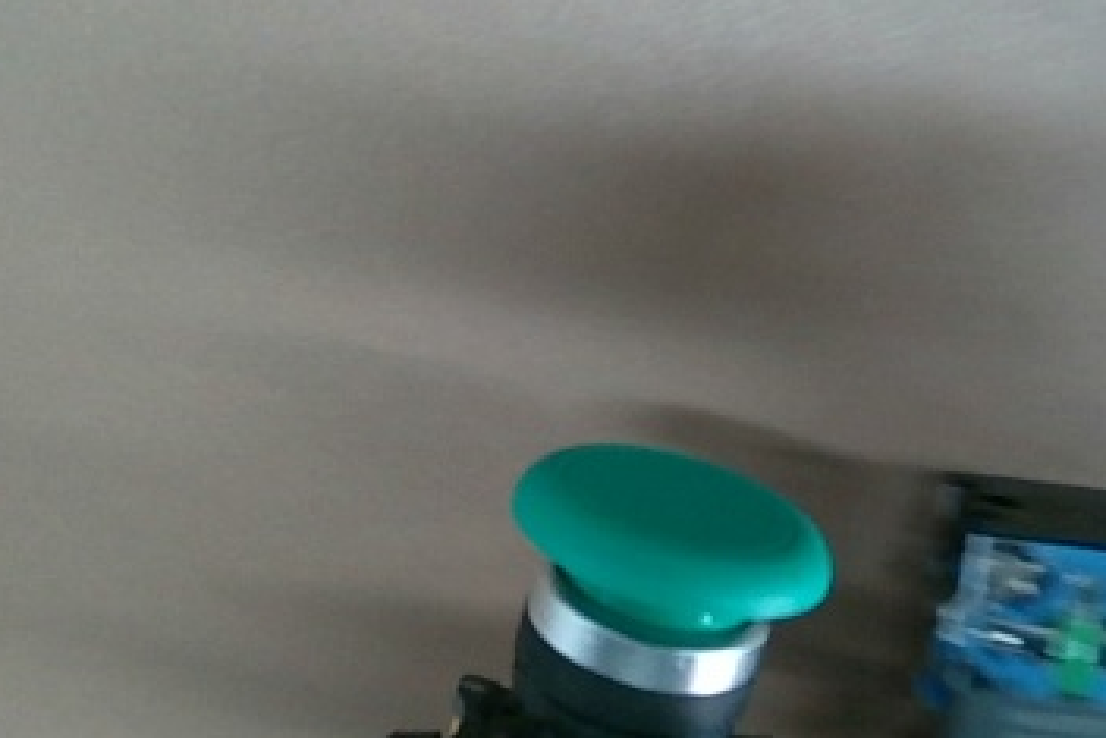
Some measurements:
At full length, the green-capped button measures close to 4 centimetres.
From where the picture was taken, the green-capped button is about 14 centimetres away.
